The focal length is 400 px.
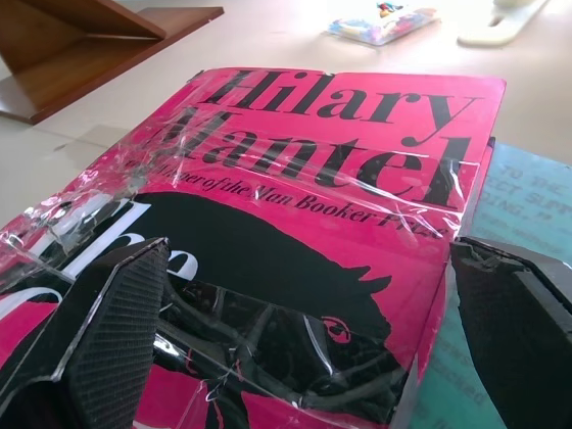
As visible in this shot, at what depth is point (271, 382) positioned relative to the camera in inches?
3.83

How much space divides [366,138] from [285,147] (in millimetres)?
31

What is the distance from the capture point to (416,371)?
9.3 centimetres

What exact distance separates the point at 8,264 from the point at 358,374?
0.438 feet

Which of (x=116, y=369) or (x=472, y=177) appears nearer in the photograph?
(x=116, y=369)

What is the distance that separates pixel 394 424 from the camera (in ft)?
0.288

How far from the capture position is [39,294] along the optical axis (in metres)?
0.133

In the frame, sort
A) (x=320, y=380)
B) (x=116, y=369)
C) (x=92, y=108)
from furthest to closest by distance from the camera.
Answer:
(x=92, y=108) > (x=320, y=380) > (x=116, y=369)

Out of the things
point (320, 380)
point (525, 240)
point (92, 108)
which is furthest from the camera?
point (92, 108)

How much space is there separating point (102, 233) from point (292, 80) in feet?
0.378

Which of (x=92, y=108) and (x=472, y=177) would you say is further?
(x=92, y=108)

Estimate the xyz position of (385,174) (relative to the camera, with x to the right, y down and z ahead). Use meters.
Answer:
(0.033, -0.013, 0.134)

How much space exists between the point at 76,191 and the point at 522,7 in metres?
0.336

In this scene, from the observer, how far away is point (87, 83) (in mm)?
376

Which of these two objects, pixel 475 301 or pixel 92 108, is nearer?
pixel 475 301

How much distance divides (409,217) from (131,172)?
0.121 meters

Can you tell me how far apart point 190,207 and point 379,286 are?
7.6cm

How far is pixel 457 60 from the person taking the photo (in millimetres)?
276

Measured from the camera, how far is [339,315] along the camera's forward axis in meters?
0.104

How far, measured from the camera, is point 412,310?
0.100m

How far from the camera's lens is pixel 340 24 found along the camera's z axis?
0.332 meters

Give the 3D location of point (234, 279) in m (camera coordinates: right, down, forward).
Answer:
(-0.016, 0.019, 0.120)

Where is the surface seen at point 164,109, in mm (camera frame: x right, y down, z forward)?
(-65, -56, 212)
